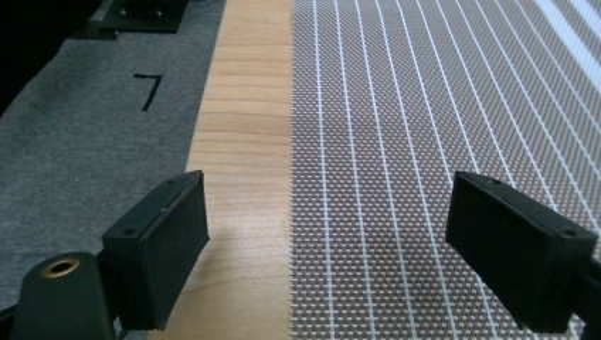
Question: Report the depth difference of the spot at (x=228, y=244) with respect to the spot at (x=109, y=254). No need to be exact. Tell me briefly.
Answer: I'd say 5 centimetres.

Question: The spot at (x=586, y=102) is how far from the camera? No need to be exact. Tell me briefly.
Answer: I'd say 15 centimetres.

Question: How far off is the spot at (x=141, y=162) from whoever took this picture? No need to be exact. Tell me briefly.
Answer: It's about 88 centimetres away.

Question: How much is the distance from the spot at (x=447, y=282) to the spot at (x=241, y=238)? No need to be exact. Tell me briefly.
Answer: Roughly 7 centimetres.

